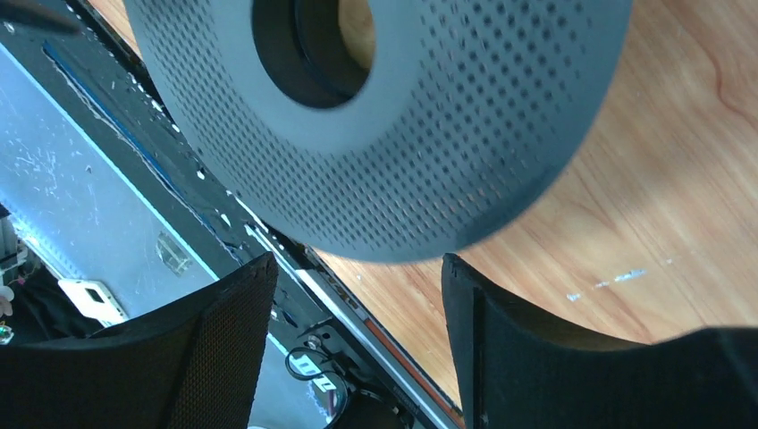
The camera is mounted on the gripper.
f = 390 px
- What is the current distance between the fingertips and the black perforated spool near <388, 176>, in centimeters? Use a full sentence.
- The gap between the jaw tips and the black perforated spool near <388, 176> is about 3.5 centimeters.
